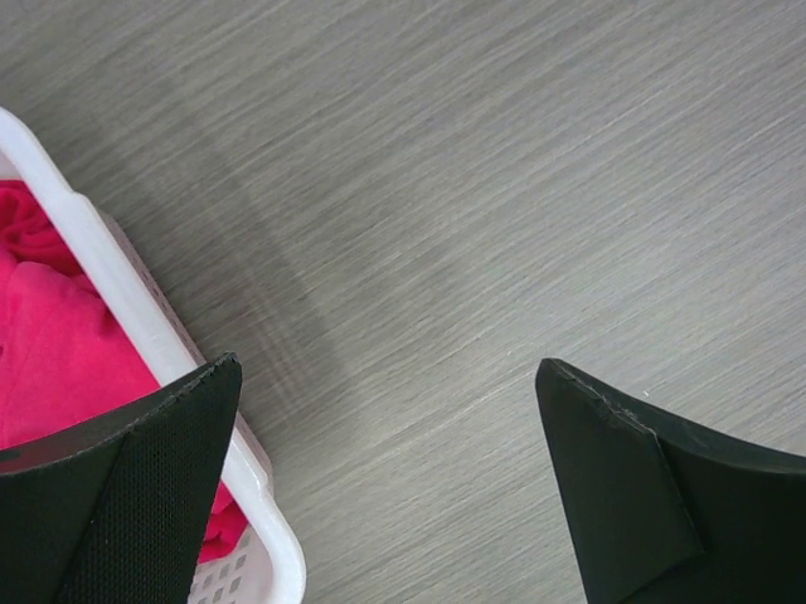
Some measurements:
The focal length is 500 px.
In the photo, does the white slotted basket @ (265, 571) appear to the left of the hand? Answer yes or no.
yes

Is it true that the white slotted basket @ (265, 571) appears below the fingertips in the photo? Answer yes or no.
yes

